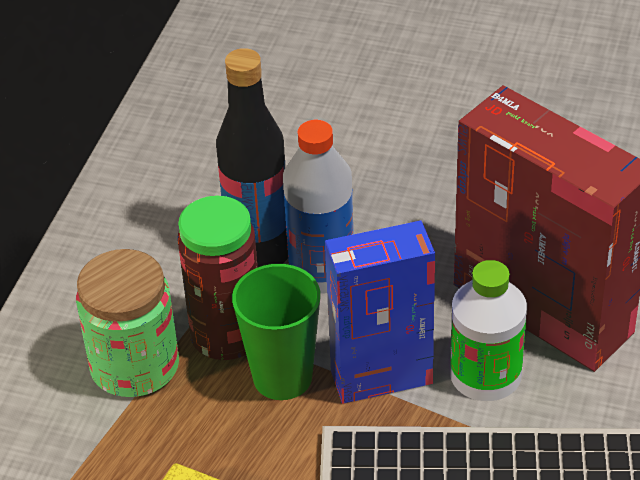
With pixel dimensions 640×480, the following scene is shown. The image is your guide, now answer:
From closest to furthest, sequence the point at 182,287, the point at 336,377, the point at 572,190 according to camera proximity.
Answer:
the point at 572,190
the point at 336,377
the point at 182,287

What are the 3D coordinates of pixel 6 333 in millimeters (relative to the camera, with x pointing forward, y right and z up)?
(1595, -283, -84)

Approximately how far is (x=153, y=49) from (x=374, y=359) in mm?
530

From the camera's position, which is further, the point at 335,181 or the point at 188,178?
the point at 188,178

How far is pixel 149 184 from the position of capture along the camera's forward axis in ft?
5.654

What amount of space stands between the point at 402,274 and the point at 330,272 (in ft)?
0.193

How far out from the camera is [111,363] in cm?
150.1

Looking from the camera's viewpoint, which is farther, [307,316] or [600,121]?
[600,121]

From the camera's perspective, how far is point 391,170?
172.5cm

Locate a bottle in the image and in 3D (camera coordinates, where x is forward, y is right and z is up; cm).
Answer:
[316,199], at (152.9, -0.3, 3.5)

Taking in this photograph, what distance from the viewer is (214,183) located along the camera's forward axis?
1721 millimetres

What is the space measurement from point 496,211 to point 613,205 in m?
0.137

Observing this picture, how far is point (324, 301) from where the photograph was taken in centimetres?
160.8

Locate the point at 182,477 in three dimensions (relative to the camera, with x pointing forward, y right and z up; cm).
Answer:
(144.4, -11.2, -19.4)

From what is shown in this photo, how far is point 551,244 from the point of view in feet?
4.848

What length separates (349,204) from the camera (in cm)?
155.8

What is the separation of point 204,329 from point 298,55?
0.426 m

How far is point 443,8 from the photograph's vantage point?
1897 millimetres
